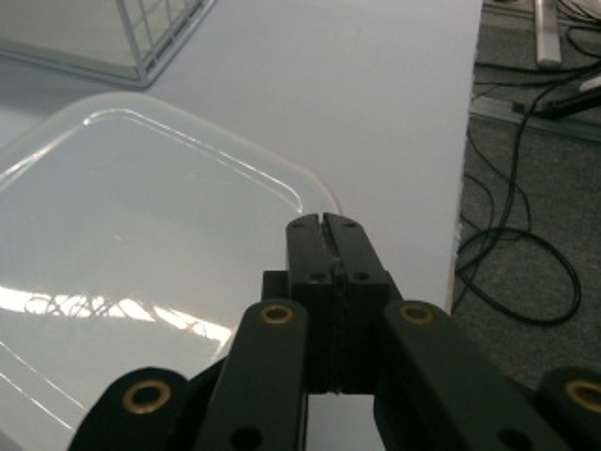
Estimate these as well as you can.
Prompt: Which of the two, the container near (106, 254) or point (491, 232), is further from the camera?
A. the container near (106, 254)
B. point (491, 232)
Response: B

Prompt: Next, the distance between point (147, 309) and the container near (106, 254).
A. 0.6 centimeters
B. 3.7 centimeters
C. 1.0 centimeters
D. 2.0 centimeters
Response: B

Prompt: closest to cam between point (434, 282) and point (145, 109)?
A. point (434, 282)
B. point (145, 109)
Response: A

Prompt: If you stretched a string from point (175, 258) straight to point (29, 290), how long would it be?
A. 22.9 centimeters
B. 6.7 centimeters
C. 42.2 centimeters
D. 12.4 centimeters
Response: B

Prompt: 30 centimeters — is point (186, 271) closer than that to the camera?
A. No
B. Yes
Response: B

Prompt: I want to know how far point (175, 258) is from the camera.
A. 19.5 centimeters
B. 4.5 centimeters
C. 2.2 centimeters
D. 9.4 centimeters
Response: A

